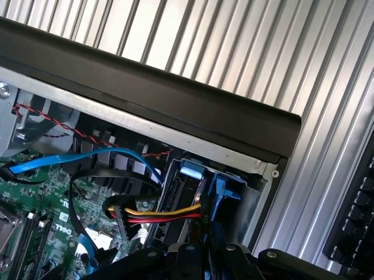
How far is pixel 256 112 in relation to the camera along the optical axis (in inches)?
6.03

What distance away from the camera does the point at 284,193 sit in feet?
1.045

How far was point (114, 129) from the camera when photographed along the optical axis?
0.766 ft

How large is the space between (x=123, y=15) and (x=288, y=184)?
1.123 ft

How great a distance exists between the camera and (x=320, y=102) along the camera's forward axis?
307 millimetres

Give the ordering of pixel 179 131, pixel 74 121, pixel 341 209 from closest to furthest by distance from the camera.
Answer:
pixel 179 131
pixel 74 121
pixel 341 209

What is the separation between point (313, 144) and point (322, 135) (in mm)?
16

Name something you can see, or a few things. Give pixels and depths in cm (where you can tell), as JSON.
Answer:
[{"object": "disk", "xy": [222, 193], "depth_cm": 18.0}, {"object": "flat blue cable", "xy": [75, 158]}, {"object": "green motherboard", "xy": [52, 216], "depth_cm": 33.7}]

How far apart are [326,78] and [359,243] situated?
0.696 ft

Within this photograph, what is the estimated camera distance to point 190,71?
1.076 feet

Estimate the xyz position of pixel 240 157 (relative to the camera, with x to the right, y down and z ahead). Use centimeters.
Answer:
(3.6, 1.0, 15.4)

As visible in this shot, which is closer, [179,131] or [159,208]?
[179,131]

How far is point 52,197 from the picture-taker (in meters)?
0.337

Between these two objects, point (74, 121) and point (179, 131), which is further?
point (74, 121)

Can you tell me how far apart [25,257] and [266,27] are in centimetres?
45.7

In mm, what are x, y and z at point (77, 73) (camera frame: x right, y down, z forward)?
(-80, -51, 167)

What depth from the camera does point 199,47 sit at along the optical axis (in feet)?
1.068

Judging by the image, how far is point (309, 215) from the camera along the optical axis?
0.314m
